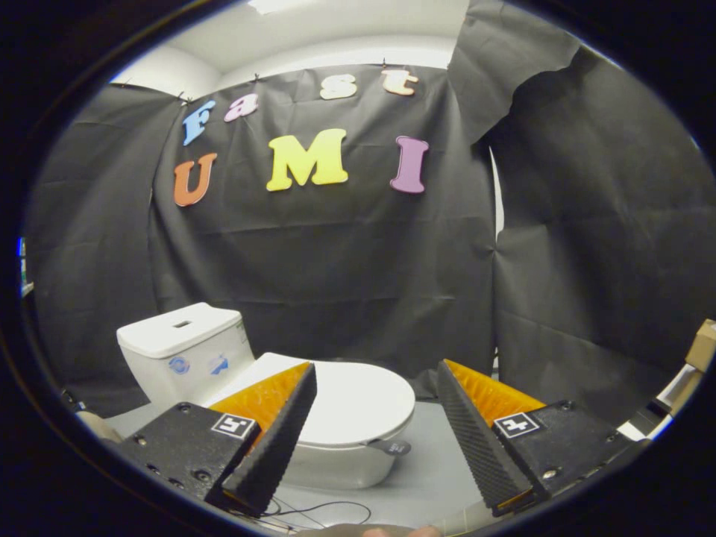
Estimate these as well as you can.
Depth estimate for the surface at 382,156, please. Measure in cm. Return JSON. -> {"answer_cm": 101.0}
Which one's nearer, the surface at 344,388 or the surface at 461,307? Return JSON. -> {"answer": "surface at 344,388"}
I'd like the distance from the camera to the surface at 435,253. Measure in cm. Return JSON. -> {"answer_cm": 106.4}
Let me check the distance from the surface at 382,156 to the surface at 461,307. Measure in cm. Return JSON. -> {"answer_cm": 88.5}
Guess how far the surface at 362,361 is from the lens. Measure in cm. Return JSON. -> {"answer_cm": 119.7}
